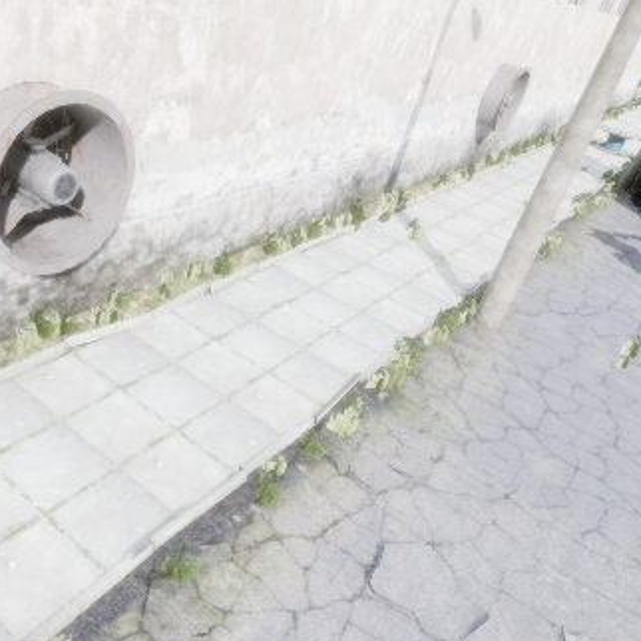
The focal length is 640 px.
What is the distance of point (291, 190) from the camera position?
1316 centimetres

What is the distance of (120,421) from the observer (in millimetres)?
7536

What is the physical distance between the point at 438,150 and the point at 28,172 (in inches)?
594

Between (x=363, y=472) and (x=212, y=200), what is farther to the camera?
(x=212, y=200)

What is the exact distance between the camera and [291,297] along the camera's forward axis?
37.8 feet

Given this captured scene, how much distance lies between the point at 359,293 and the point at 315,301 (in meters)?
1.13

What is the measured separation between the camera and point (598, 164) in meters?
29.3

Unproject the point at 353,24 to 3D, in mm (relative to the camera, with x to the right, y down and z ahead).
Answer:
(530, -5545, 12187)

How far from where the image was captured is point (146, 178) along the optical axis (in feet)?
29.9

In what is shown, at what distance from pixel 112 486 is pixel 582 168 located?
2534cm

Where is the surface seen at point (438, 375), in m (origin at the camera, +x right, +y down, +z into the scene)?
(1.79, 0.87, 10.64)

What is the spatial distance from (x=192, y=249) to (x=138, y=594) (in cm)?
657

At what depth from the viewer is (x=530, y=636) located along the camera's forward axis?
22.3 ft

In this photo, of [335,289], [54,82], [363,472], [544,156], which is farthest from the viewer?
[544,156]

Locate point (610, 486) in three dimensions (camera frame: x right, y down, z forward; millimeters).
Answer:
(3795, 2244, 9397)

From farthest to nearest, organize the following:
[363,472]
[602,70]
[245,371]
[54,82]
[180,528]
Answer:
1. [602,70]
2. [245,371]
3. [363,472]
4. [54,82]
5. [180,528]

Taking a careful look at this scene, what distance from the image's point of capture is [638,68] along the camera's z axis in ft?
155

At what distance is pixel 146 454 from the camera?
7.20 metres

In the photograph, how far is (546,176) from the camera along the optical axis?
1136cm

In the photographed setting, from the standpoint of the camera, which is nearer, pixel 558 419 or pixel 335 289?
pixel 558 419

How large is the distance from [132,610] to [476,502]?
4491mm

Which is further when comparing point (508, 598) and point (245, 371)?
point (245, 371)

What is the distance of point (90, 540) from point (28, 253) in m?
3.51
